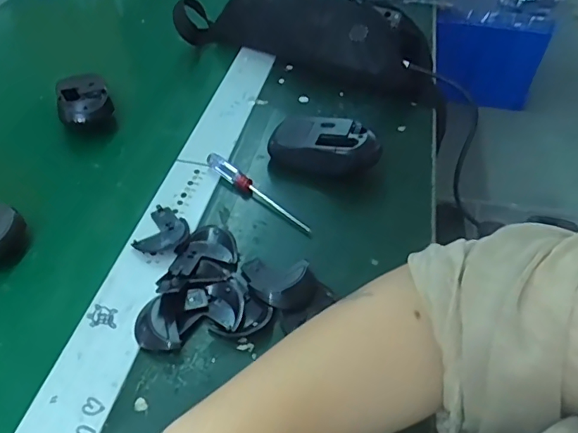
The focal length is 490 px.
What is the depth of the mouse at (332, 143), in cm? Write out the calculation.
Opposite edges: (267, 143), (381, 151)
True span across the view ~ 10.9 cm
Span in the image = sqrt((381 - 267)**2 + (151 - 143)**2) = 114 px
Distance from the camera = focal length * true span / span in the image = 490 * 10.9 / 114 = 46.9 cm
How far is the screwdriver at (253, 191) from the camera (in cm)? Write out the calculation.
Opposite edges: (207, 156), (308, 234)
True span across the view ~ 11.6 cm
Span in the image = sqrt((308 - 207)**2 + (234 - 156)**2) = 128 px
Distance from the camera = focal length * true span / span in the image = 490 * 11.6 / 128 = 44.4 cm
